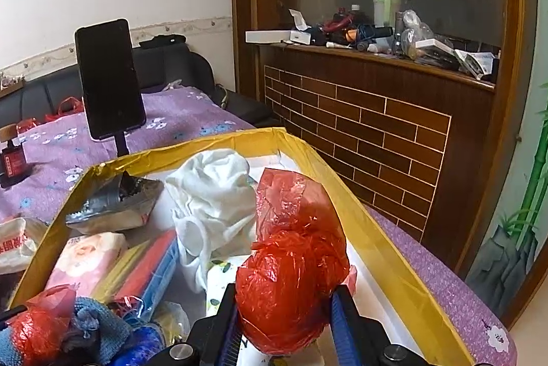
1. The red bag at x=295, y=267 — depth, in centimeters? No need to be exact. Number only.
10
